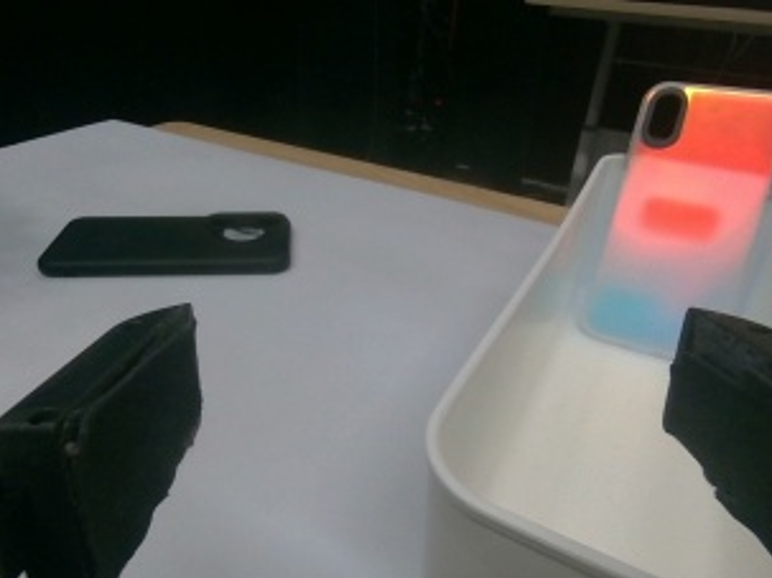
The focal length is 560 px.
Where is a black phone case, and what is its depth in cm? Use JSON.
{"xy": [166, 243], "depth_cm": 38.5}
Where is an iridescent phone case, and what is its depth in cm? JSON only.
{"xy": [694, 215], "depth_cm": 30.0}
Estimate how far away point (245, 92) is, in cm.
161.0
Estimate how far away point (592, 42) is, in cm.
158.0
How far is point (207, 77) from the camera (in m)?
1.55
